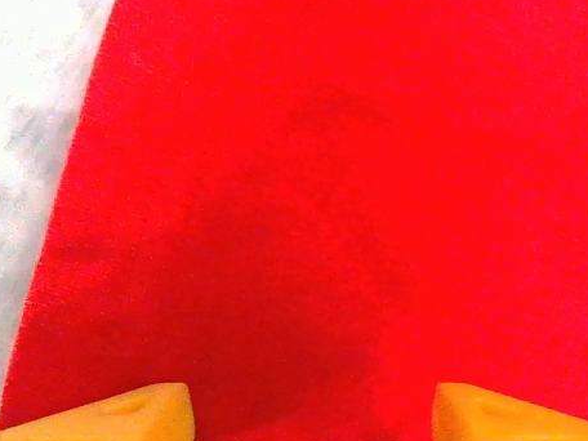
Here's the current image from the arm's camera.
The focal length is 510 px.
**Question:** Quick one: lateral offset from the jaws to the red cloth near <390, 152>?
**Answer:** Looks like 0.015 m to the right.

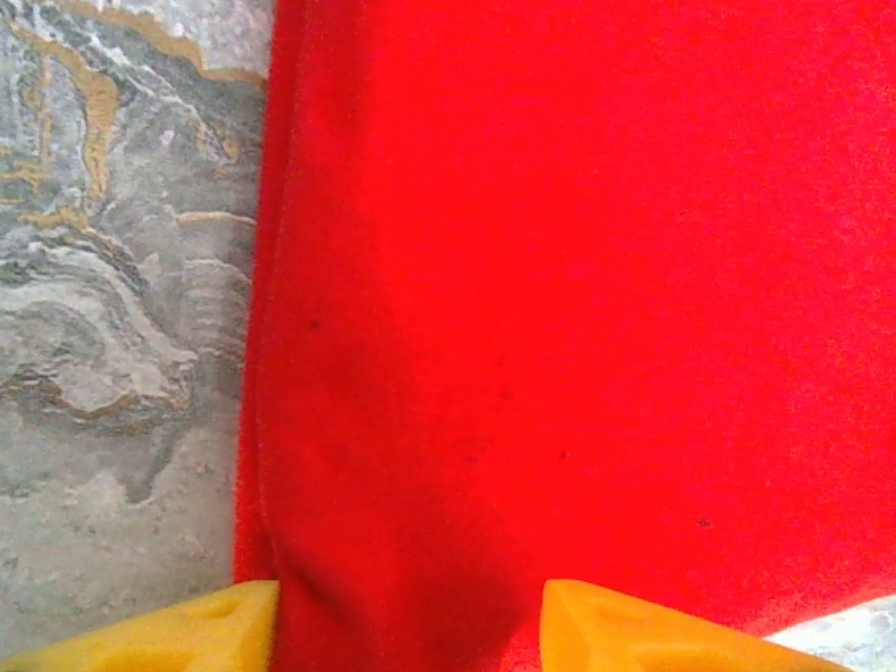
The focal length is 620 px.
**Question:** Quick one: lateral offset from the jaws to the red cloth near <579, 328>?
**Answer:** Looks like 0.032 m to the right.

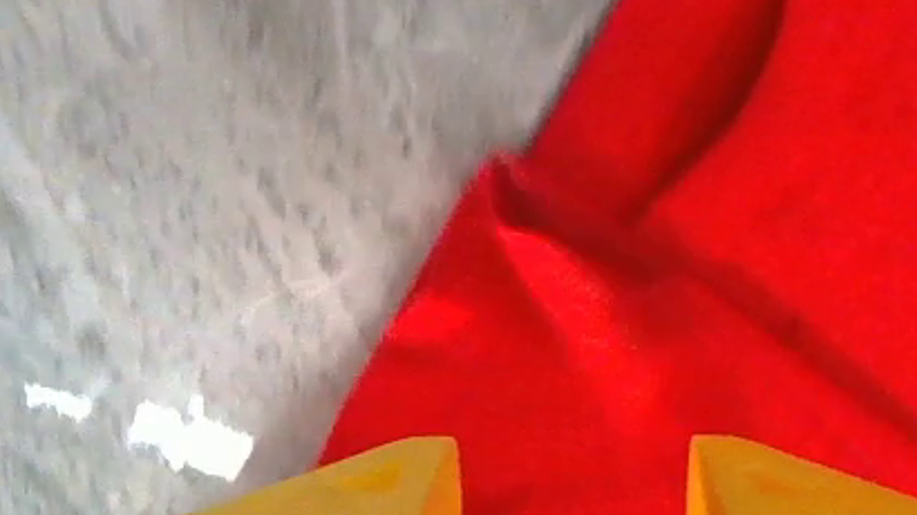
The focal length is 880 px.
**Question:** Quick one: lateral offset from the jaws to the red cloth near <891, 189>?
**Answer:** Looks like 0.053 m to the right.

